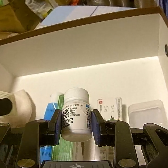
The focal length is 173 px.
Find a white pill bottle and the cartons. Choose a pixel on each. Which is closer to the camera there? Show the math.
White pill bottle: pixel (77, 115), depth ≈ 12.7 cm
Cartons: pixel (67, 150), depth ≈ 20.6 cm
Depths: 12.7 < 20.6
Closer: white pill bottle
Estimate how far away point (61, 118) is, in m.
0.130
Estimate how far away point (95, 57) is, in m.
0.333
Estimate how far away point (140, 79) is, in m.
0.301
